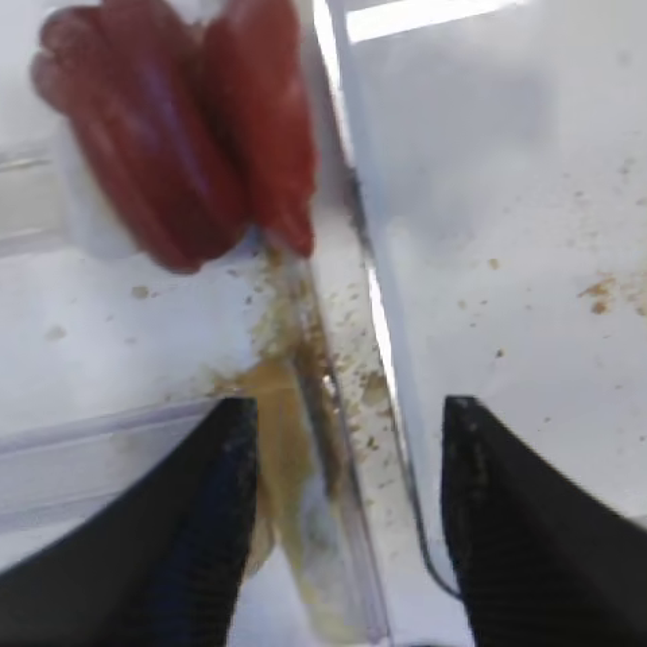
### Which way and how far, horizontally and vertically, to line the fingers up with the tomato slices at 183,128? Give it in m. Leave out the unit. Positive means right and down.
[-0.04, -0.05]

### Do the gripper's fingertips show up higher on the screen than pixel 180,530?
yes

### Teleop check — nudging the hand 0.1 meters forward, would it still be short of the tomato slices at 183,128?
no

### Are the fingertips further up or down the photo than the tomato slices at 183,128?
down

